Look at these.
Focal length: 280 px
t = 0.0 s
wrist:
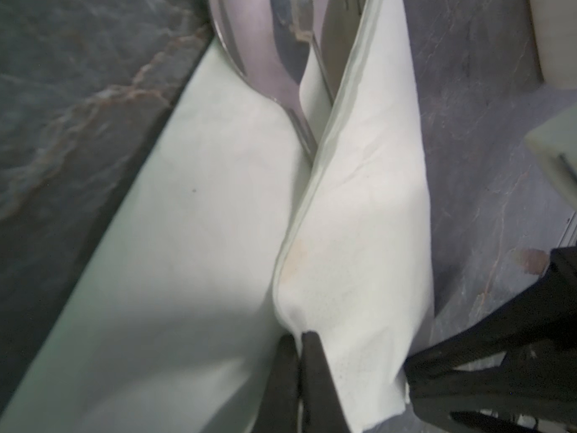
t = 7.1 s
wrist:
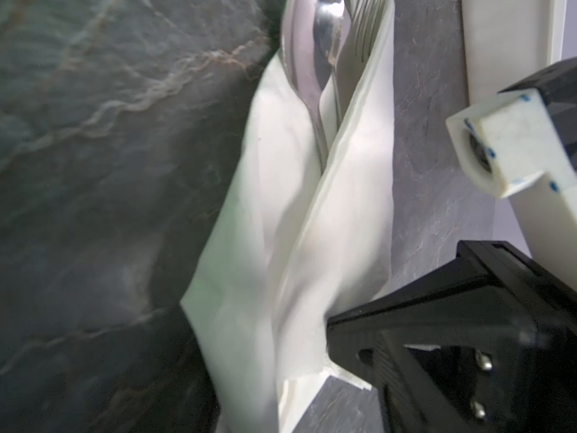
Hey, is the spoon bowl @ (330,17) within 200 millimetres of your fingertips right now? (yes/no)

yes

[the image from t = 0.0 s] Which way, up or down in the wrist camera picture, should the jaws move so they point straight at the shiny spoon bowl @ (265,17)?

up

